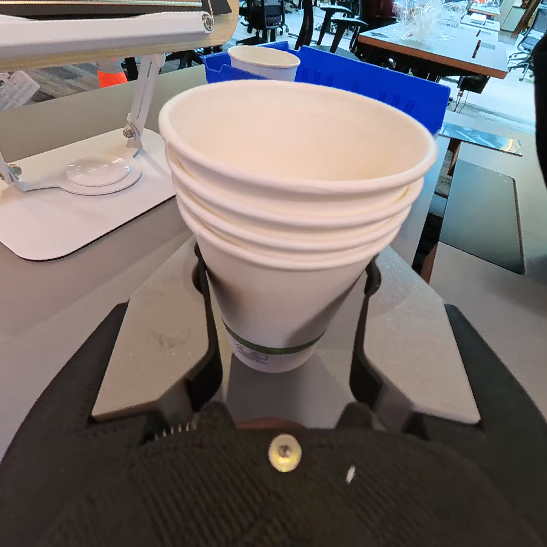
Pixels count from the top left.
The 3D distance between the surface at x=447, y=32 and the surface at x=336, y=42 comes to 86 centimeters.
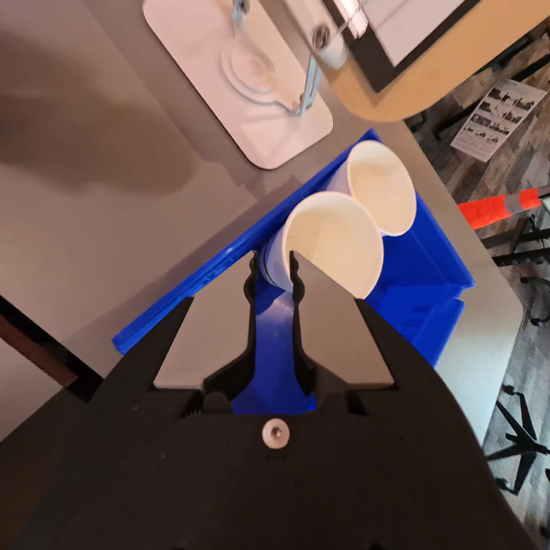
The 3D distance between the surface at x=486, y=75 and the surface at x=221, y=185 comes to 363 centimeters.
